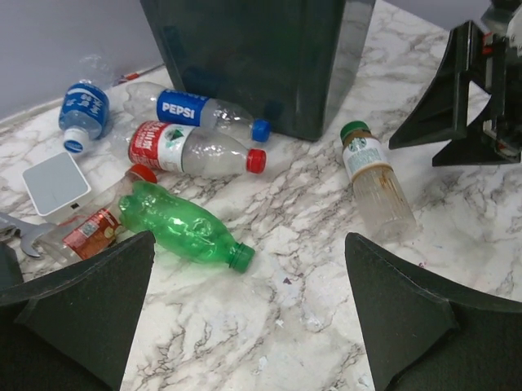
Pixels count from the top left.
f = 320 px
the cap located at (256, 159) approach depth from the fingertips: 8.7 inches.
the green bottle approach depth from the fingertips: 4.5 inches.
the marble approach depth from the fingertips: 1.2 inches.
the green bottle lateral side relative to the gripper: Left.
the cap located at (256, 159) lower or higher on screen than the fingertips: Higher.
